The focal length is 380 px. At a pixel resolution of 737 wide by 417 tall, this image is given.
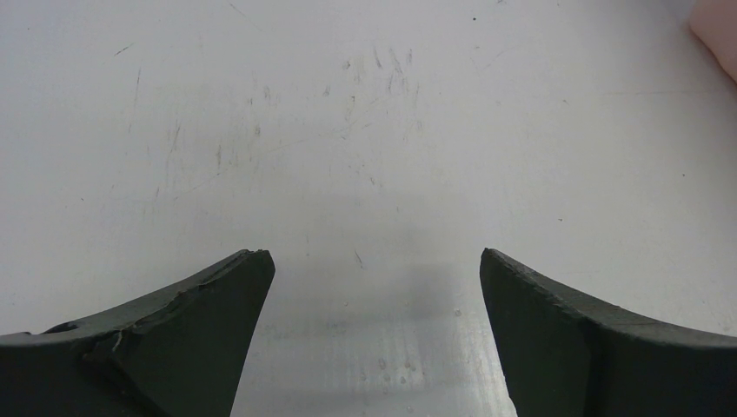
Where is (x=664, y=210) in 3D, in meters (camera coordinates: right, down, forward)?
(0.171, -0.001, 0.220)

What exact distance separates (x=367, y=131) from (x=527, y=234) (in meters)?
0.113

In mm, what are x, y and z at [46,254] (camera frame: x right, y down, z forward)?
(-179, 23, 203)

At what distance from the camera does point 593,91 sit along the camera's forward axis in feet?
0.820

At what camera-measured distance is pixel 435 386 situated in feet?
0.611

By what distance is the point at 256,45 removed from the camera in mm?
258

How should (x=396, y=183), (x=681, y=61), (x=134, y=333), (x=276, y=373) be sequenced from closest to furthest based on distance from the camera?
(x=134, y=333), (x=276, y=373), (x=396, y=183), (x=681, y=61)

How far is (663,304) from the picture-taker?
20.1 centimetres

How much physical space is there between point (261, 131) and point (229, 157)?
0.025 metres

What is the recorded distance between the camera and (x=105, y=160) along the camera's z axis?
0.731 feet

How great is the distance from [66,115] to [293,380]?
8.45 inches

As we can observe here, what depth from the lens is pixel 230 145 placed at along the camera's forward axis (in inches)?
9.02

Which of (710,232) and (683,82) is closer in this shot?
(710,232)

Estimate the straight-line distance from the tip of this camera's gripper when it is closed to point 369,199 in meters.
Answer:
0.074

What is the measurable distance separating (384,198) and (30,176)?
20.7 centimetres

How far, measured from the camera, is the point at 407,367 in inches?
7.44

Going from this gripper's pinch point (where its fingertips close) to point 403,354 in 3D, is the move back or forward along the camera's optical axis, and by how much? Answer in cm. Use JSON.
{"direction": "forward", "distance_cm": 4.2}

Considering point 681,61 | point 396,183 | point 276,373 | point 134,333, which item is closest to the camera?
point 134,333

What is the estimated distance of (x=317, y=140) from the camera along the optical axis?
0.761 ft

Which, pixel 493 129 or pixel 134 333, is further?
pixel 493 129

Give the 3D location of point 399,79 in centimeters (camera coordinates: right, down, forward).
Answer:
(1.7, -8.8, 25.0)

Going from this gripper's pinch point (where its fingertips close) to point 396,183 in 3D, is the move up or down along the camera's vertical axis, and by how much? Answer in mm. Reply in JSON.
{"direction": "up", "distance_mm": 35}

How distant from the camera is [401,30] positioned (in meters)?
0.266

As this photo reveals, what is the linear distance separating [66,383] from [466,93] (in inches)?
9.55

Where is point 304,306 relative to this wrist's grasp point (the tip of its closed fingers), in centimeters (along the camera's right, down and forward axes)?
(-3.5, 3.1, 4.8)

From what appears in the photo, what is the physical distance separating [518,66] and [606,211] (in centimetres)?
11.2
